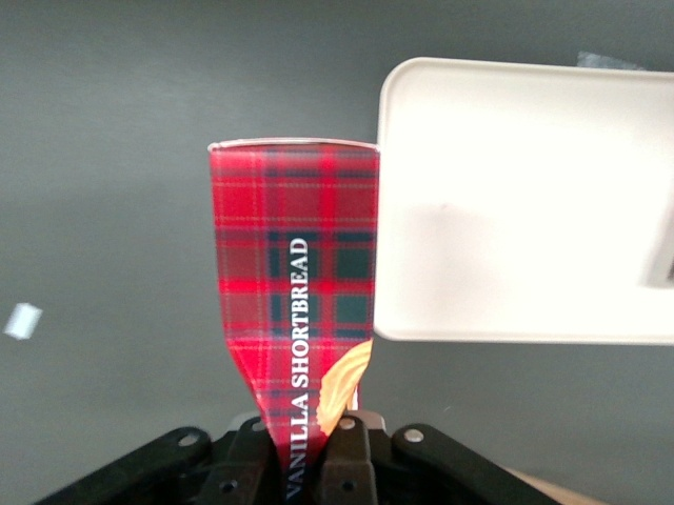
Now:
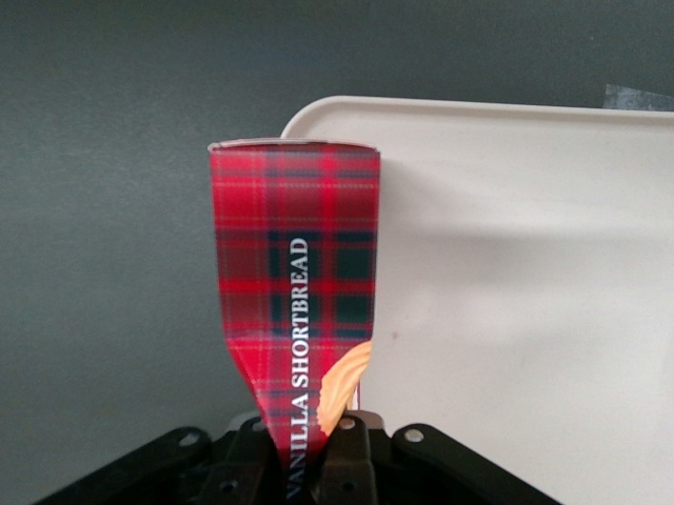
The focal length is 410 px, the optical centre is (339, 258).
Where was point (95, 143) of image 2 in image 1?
[269, 84]
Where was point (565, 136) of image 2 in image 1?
[550, 85]
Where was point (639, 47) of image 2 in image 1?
[599, 30]
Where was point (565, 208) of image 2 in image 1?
[547, 131]
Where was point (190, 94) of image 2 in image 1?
[327, 54]
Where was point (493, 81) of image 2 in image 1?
[509, 49]
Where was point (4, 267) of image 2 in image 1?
hidden
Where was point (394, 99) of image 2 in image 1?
[450, 60]
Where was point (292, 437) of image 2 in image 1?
moved
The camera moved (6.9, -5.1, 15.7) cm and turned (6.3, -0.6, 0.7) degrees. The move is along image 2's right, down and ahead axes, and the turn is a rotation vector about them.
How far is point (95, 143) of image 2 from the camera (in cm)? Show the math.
In image 1: (269, 84)
Lens distortion: small
With the camera's turn undone = (269, 84) rotated by (-6.3, 0.6, -0.7) degrees = (274, 136)
Disparity in x = 274 − 95 = 179 px
Pixels from centre = 274 − 339 = -65 px
Depth = (focal length × move right − pixels from centre × move ahead) / disparity = (410 × 6.9 − (-65) × 15.7) / 179 = (2829 − (-1020.5)) / 179 = 3849.5 / 179 = 21.5 cm
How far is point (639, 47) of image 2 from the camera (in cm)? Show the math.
In image 1: (599, 30)
Lens distortion: small
With the camera's turn undone = (599, 30) rotated by (-6.3, 0.6, -0.7) degrees = (589, 82)
Disparity in x = 589 − 639 = -50 px
Pixels from centre = 589 − 339 = 250 px
Depth = (focal length × move right − pixels from centre × move ahead) / disparity = (410 × 6.9 − 250 × 15.7) / (-50) = (2829 − 3925) / (-50) = -1096 / (-50) = 21.9 cm
